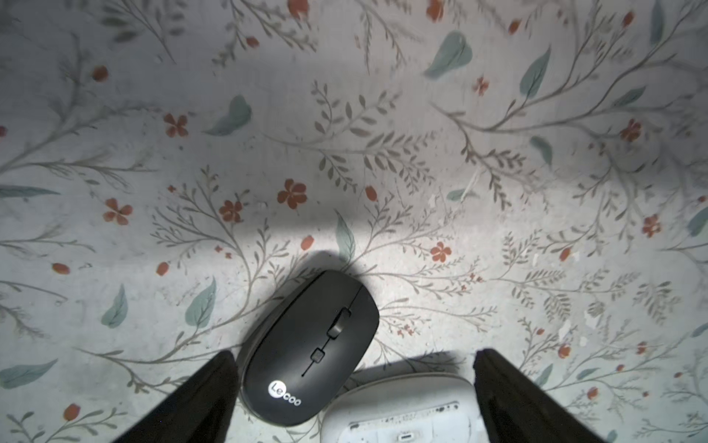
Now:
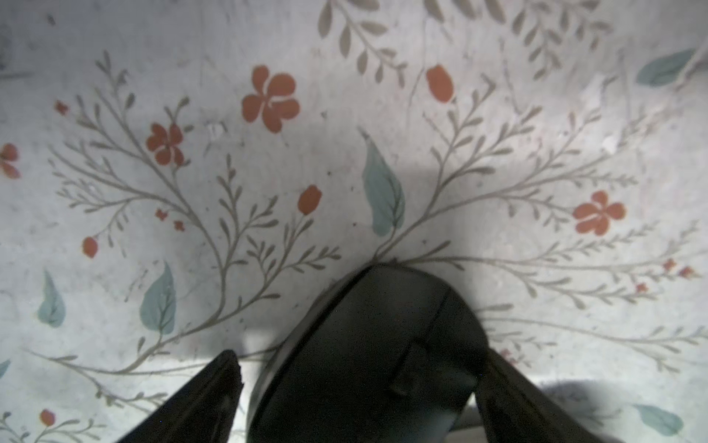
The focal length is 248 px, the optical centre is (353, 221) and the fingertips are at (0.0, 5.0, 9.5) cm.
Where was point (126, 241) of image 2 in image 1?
[190, 265]
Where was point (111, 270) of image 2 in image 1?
[173, 284]
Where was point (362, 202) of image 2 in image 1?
[334, 244]
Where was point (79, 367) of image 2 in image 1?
[121, 360]
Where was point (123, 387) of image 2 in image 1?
[154, 374]
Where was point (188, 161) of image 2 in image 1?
[242, 220]
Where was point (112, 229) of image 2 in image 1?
[182, 257]
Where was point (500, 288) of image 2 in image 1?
[402, 289]
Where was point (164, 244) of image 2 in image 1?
[215, 267]
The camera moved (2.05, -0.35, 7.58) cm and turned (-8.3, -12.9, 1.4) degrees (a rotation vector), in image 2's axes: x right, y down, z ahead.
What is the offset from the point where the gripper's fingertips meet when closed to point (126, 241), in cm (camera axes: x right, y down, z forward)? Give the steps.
Same point in image 1: (190, 265)
Lens distortion: small
Without the rotation = (190, 265) rotated by (8.3, 12.9, -1.4) degrees = (263, 229)
Parallax in x = 263 - 126 = 137 px
Pixels from centre = 263 - 353 = -90 px
Depth = (focal length * move right - pixels from centre * move ahead) / parallax = (248 * 2.05 - (-90) * 7.58) / 137 = (508.4 - (-682.2)) / 137 = 1190.6 / 137 = 8.7 cm
Right of the camera = (x - centre x) * depth / focal length = (126 - 353) * 8.7 / 248 = -8.0 cm
Down from the camera = (y - centre y) * depth / focal length = (241 - 221) * 8.7 / 248 = 0.7 cm
Offset = (right, down, depth) - fingertips = (-8.0, 0.7, 8.7) - (0.0, 5.0, 9.5) = (-8.0, -4.3, -0.8) cm
Is that point where the fingertips would close? no
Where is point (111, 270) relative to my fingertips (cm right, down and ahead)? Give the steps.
Same point in image 1: (173, 284)
Lens distortion: small
Without the rotation = (173, 284) rotated by (8.3, 12.9, -1.4) degrees = (251, 245)
Parallax in x = 251 - 111 = 140 px
Pixels from centre = 251 - 353 = -102 px
Depth = (focal length * move right - pixels from centre * move ahead) / parallax = (248 * 2.05 - (-102) * 7.58) / 140 = (508.4 - (-773.16)) / 140 = 1281.56 / 140 = 9.2 cm
Right of the camera = (x - centre x) * depth / focal length = (111 - 353) * 9.2 / 248 = -9.0 cm
Down from the camera = (y - centre y) * depth / focal length = (270 - 221) * 9.2 / 248 = 1.8 cm
Offset = (right, down, depth) - fingertips = (-9.0, 1.8, 9.2) - (0.0, 5.0, 9.5) = (-9.0, -3.2, -0.3) cm
Is that point where the fingertips would close? no
